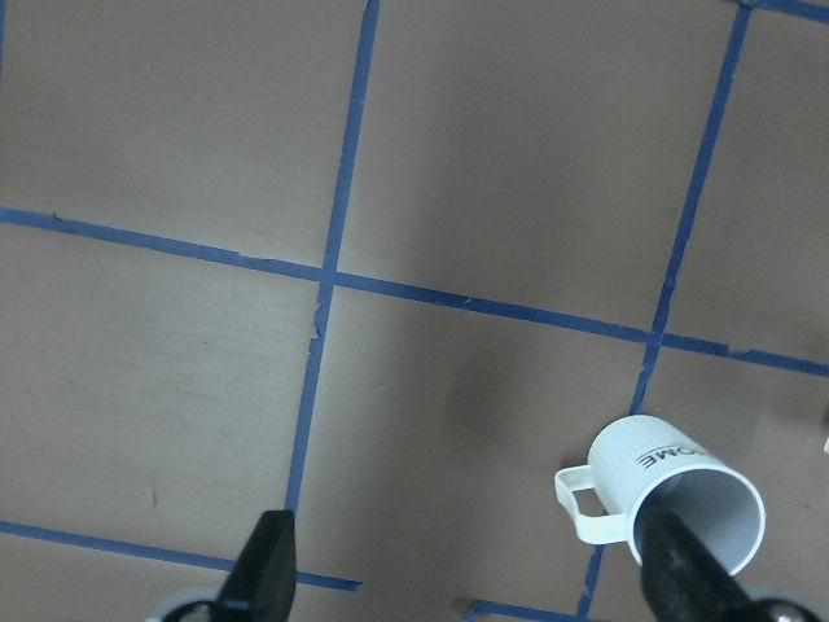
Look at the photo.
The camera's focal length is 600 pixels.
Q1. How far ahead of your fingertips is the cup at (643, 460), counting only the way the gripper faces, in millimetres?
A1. around 214 mm

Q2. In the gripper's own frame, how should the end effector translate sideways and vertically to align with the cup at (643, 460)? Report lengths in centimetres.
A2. right: 12.8 cm / down: 6.0 cm

